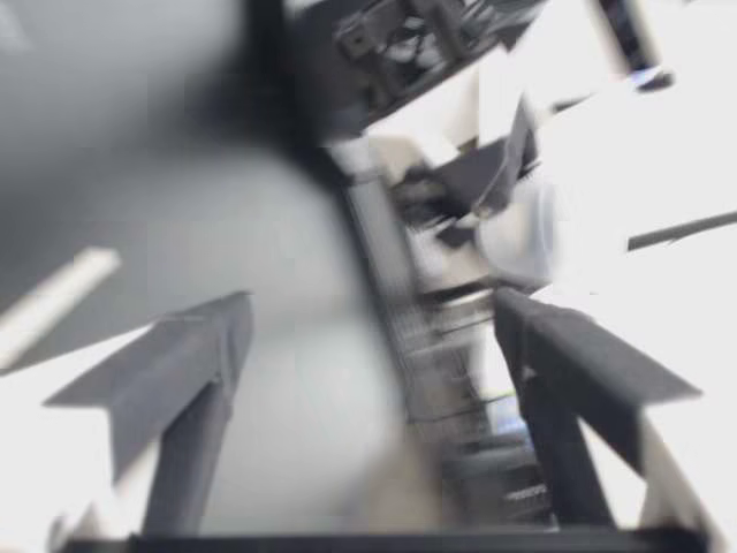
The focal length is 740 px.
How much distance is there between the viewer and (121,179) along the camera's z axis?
1.171ft

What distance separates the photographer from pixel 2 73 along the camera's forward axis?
29.9cm

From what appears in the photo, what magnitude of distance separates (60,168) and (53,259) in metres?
0.042

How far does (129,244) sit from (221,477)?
0.136 m

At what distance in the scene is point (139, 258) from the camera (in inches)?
14.19

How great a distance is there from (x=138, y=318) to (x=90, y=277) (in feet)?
0.118

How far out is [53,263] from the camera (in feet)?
1.002

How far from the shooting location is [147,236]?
0.369 m

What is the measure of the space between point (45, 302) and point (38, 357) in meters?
0.024

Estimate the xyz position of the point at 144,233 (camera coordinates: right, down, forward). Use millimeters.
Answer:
(-123, -20, 367)

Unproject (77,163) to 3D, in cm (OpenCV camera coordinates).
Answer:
(-14.1, -4.9, 33.0)

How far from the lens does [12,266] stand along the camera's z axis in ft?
0.932

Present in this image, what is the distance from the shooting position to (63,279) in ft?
1.014

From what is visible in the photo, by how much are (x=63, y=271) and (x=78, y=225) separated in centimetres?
2.5

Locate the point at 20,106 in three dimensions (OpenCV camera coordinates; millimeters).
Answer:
(-154, -69, 304)

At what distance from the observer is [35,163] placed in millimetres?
306

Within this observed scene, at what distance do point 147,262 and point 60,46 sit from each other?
0.351ft

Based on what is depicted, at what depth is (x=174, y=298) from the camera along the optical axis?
0.381 meters
